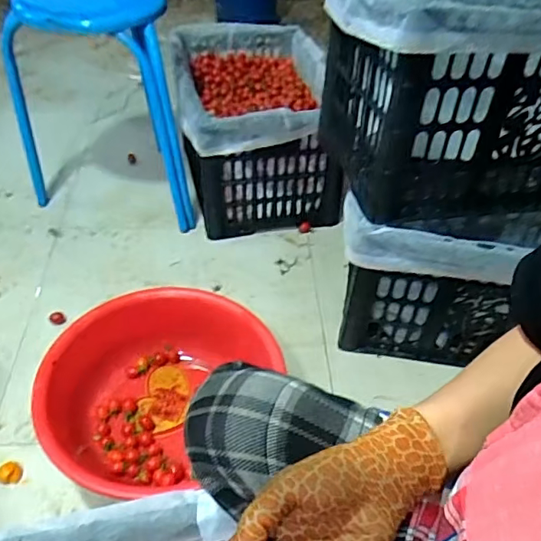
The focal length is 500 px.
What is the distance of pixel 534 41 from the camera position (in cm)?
68.8

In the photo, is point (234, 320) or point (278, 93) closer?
point (234, 320)

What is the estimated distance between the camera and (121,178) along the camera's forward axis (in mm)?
1405

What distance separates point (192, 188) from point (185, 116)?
0.511ft

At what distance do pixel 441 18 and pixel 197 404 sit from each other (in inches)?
21.37

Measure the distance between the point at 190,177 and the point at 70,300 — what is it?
37.9cm

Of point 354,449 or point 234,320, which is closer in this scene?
point 354,449

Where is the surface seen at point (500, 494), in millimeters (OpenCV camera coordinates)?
(112, 108, 224)

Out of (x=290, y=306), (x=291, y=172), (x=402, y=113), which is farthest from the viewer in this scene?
(x=291, y=172)

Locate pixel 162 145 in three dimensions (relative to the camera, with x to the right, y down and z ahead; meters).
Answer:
(-0.231, -0.255, 1.173)

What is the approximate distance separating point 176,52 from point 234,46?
0.18 meters

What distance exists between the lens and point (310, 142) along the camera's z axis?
1.13 m

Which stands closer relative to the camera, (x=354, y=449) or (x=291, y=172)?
(x=354, y=449)

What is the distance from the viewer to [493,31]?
2.202 ft

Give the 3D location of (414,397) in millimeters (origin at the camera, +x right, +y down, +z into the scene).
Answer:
(271, 239, 903)

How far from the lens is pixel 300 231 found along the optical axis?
1261 millimetres

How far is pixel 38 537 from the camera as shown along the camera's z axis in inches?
17.05

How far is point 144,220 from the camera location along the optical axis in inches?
49.63

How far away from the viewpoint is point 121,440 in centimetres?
78.1

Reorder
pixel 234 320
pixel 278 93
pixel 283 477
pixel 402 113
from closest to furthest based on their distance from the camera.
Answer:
pixel 283 477 → pixel 402 113 → pixel 234 320 → pixel 278 93

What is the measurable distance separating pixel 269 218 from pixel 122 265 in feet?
1.17

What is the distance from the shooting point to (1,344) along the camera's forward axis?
0.97 meters

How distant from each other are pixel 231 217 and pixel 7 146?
723 millimetres
